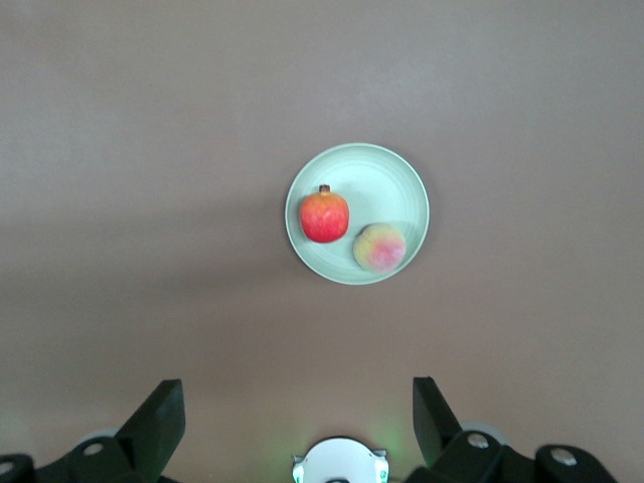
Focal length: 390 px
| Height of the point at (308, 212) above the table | 0.071 meters |
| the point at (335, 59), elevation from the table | 0.000 meters |
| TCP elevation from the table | 0.481 meters |
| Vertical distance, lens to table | 0.622 meters |
